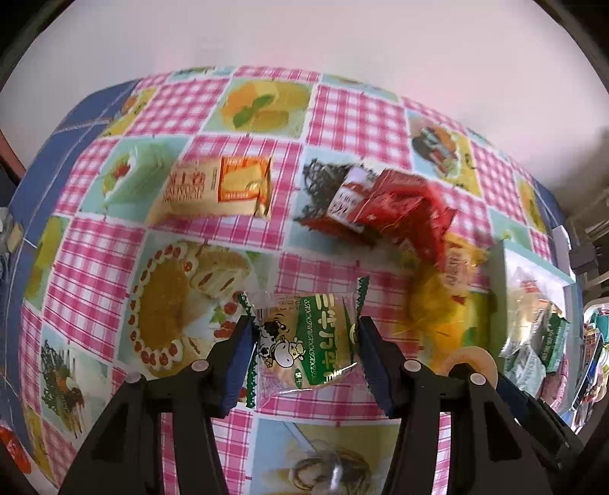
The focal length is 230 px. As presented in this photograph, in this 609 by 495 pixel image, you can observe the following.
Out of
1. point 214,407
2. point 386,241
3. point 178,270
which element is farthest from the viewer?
point 386,241

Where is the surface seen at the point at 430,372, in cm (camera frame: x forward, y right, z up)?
(7.0, 4.6, -4.1)

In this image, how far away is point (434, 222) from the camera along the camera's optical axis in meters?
0.139

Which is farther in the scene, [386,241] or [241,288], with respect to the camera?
[386,241]

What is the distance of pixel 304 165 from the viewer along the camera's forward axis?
0.213 meters

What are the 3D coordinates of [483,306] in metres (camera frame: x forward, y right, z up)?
(0.186, 0.187, -0.047)

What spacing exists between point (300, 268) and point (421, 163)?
0.641 ft

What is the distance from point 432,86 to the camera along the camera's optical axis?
0.244 metres

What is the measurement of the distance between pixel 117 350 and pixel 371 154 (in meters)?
0.309

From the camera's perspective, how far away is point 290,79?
0.826ft

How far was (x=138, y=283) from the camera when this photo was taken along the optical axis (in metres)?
0.157

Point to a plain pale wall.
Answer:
(305, 38)

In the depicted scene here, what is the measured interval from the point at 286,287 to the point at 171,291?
9.0cm

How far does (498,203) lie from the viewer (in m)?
0.244

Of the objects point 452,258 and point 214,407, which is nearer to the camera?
point 214,407

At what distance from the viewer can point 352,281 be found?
18.0 centimetres

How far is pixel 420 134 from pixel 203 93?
0.984 ft

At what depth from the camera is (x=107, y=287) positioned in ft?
0.492
